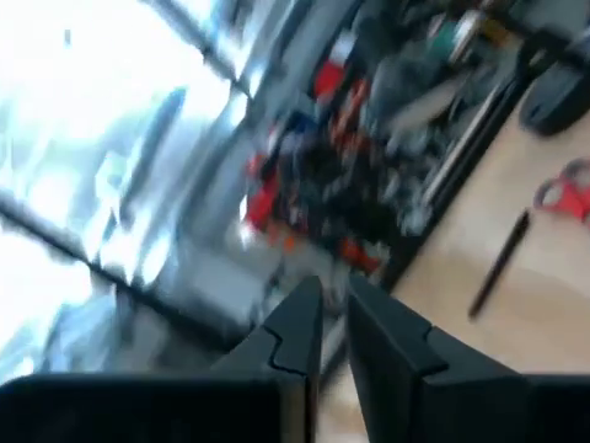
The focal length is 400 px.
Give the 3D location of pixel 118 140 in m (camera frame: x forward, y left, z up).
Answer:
(3.792, 1.694, 0.773)

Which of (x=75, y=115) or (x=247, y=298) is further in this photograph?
(x=247, y=298)

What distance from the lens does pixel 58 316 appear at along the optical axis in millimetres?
3864

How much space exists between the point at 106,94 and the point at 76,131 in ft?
1.348

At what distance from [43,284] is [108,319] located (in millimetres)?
1125

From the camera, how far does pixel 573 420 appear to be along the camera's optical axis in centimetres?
3.6

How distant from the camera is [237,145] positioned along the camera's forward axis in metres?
4.044

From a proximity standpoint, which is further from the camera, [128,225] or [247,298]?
[247,298]

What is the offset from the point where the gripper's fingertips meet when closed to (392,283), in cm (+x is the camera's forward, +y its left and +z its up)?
(64.3, -17.5, -9.8)

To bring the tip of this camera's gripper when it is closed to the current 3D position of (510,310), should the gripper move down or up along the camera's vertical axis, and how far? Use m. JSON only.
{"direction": "down", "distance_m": 0.072}

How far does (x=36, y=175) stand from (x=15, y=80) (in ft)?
2.906

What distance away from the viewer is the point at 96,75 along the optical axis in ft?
10.657

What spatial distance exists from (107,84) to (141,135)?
23.06 inches

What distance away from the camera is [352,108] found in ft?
7.569

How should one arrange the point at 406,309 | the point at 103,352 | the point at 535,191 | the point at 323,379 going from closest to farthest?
1. the point at 406,309
2. the point at 535,191
3. the point at 323,379
4. the point at 103,352

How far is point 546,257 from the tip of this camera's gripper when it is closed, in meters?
0.381

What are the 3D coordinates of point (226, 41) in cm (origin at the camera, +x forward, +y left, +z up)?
(374.0, 64.4, 169.7)

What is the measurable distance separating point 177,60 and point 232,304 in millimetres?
3014

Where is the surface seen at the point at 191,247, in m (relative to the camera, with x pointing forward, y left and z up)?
(4.514, 1.183, -0.301)

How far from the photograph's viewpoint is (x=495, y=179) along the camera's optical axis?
24.03 inches

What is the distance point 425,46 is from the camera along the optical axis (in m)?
0.489

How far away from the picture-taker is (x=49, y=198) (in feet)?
11.707

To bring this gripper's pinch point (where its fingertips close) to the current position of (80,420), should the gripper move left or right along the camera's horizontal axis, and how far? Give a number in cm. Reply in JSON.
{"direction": "left", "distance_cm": 2.9}

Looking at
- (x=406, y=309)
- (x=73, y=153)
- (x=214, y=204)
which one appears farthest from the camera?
(x=214, y=204)

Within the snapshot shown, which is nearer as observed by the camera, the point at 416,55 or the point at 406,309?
the point at 406,309

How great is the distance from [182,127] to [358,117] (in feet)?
7.208

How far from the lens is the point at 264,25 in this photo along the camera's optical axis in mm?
3732
